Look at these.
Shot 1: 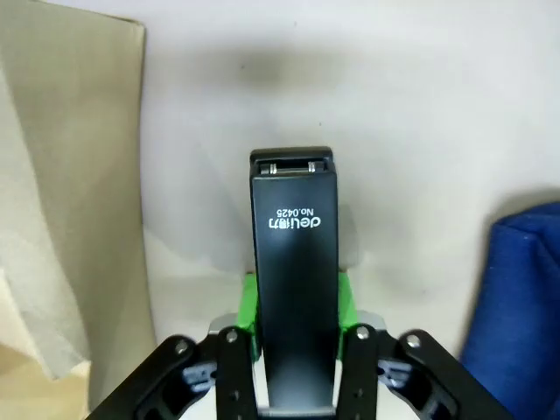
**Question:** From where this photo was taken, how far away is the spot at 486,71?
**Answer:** about 10.7 cm

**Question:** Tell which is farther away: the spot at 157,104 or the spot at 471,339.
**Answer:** the spot at 471,339

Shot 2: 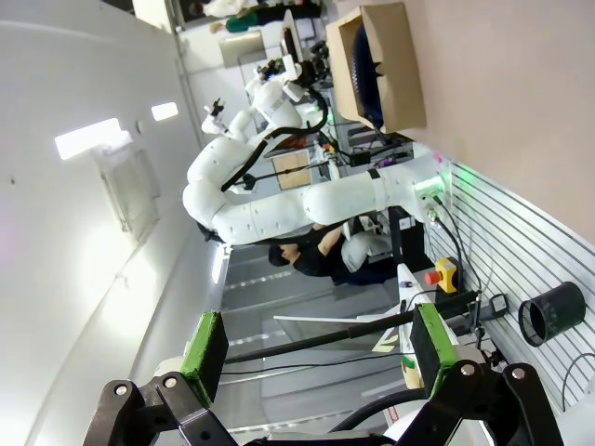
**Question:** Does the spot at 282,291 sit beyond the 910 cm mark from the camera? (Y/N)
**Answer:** N

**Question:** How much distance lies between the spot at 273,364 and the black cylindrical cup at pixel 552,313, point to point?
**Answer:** about 360.8 cm

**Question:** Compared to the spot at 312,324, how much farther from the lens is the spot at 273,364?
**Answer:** about 266.0 cm

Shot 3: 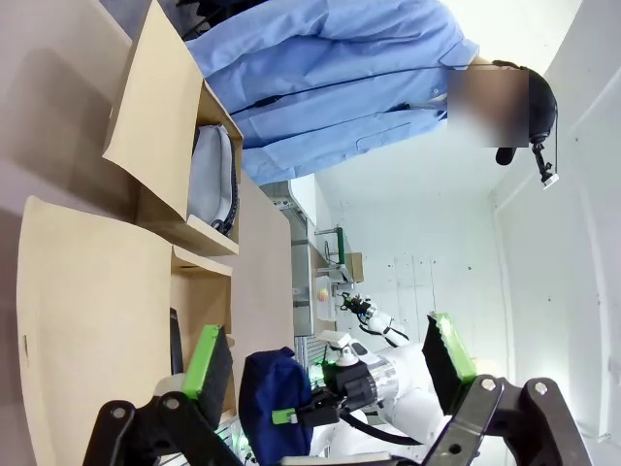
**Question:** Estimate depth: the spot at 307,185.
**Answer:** about 175.8 cm

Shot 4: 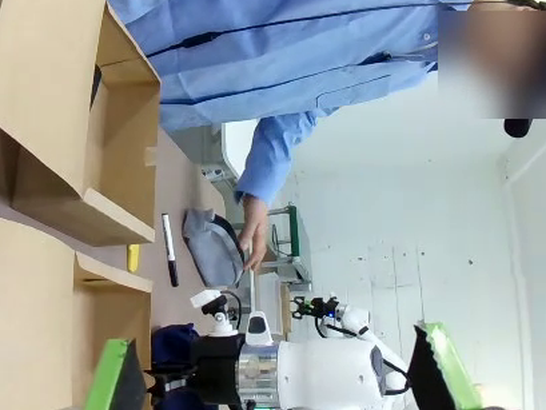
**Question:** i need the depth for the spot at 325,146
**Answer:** about 388.9 cm

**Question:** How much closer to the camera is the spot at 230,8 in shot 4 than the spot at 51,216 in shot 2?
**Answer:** 99.1 cm

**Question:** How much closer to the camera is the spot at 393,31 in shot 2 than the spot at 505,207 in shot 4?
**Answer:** 325.9 cm

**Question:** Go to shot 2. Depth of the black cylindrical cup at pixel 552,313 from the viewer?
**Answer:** about 40.8 cm

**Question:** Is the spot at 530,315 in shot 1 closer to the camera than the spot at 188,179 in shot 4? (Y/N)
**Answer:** Y

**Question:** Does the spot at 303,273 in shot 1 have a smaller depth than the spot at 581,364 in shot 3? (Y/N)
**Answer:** Y

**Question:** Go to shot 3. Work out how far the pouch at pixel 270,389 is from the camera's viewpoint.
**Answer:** about 49.2 cm

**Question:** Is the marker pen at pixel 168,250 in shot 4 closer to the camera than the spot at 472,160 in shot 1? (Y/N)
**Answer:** N

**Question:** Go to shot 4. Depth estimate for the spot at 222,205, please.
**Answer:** about 128.9 cm

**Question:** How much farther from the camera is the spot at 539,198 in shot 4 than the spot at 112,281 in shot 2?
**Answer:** 100.8 cm

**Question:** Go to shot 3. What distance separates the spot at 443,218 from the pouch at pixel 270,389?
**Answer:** about 373.9 cm

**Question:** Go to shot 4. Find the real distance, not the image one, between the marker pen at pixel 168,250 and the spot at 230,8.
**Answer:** about 43.7 cm

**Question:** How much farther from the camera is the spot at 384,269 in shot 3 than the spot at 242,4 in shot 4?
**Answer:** 308.2 cm

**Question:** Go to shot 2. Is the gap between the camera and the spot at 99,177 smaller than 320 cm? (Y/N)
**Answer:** Y

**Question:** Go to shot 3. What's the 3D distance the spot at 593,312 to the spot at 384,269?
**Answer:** about 226.1 cm

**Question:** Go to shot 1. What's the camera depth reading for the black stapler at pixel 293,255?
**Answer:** about 10.5 cm

